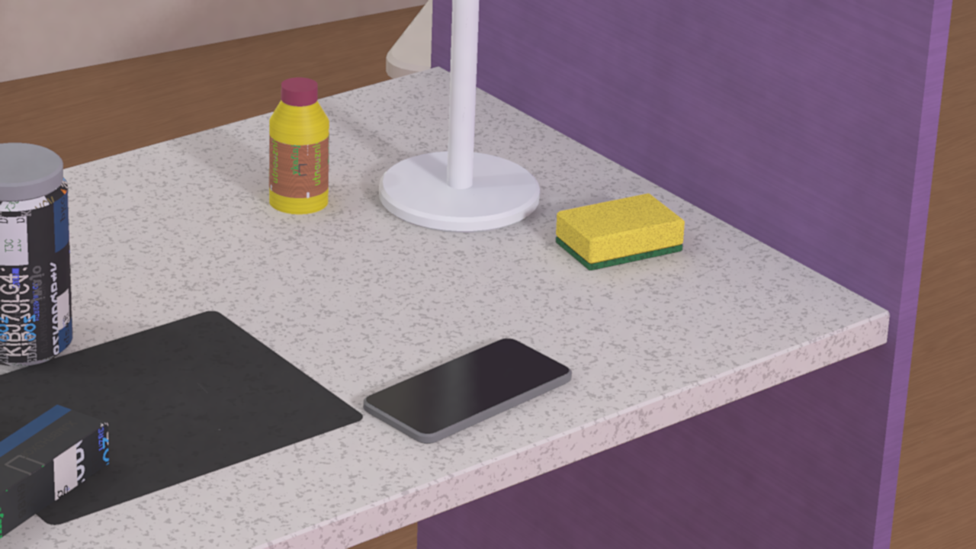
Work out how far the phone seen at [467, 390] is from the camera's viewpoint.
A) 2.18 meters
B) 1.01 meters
A

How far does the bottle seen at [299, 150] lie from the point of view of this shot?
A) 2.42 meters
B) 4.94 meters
A

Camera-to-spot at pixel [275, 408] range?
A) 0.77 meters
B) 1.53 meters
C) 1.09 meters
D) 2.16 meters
D

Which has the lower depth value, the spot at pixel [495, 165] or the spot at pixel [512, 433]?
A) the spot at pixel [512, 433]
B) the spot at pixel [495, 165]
A

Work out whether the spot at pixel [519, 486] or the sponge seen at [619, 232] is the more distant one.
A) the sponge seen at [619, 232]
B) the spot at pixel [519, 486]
B

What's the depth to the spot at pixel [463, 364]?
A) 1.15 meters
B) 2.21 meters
B

